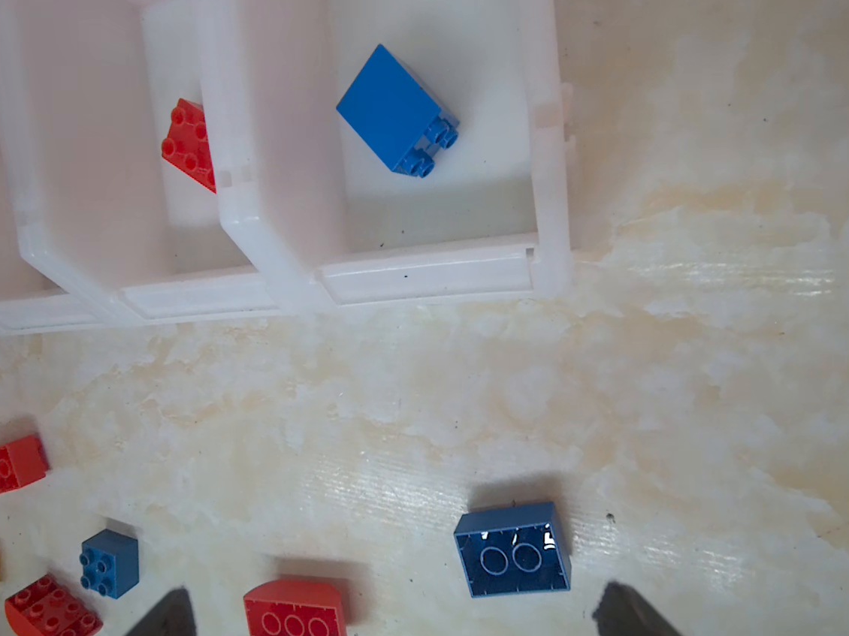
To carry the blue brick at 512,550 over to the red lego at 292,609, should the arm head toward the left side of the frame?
yes
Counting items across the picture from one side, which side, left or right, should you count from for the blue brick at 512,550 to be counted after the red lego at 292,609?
left
